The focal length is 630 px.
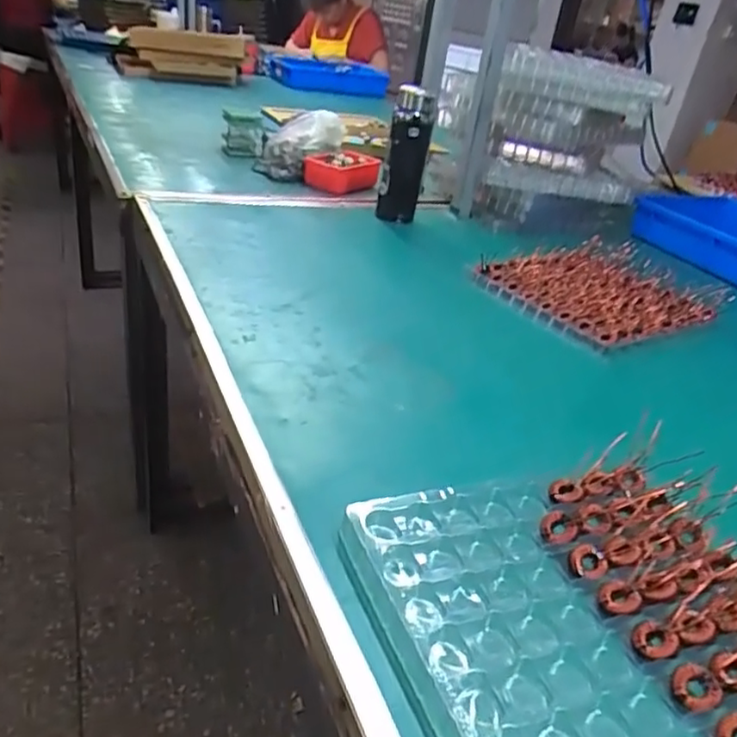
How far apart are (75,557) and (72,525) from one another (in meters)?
0.067

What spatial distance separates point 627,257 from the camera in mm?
1070

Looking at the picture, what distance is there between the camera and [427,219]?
1.314 metres

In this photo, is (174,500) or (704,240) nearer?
(704,240)

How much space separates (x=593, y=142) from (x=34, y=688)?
4.674 feet

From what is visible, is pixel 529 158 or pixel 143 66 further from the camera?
pixel 143 66

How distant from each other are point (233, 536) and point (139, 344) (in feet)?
1.567

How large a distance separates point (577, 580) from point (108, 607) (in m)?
1.048

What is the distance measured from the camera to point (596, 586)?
1.458ft

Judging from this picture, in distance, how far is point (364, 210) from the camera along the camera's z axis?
1.274 metres

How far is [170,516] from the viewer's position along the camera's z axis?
136.8 cm

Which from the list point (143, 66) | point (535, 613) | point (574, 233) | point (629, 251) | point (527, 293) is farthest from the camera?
point (143, 66)

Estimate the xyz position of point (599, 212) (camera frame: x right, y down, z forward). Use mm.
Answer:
(475, -321, 1303)

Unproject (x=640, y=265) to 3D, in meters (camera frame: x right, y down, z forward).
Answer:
(0.447, -0.169, 1.042)

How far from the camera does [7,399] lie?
1671 millimetres

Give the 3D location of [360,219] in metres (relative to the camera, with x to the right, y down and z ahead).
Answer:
(-0.016, -0.295, 1.250)

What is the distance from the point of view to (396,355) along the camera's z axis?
739mm

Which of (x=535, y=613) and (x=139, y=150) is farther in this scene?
(x=139, y=150)

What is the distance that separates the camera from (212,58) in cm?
212.8

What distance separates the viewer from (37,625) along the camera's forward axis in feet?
3.759

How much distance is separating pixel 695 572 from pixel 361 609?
0.805 feet

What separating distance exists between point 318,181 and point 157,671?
39.06 inches

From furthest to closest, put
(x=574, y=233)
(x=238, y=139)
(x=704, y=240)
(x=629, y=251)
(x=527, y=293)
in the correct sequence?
(x=238, y=139)
(x=574, y=233)
(x=704, y=240)
(x=629, y=251)
(x=527, y=293)
